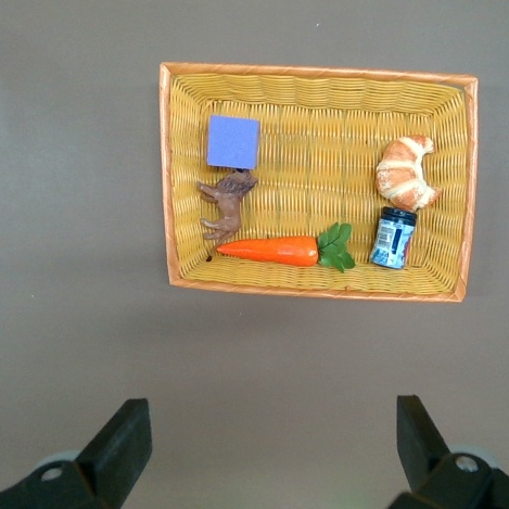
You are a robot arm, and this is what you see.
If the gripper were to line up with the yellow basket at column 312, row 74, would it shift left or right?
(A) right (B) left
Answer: A
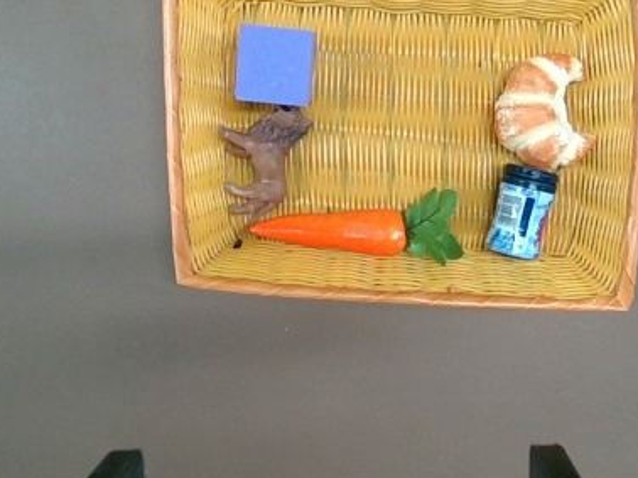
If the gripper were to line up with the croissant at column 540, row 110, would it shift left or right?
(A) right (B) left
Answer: A
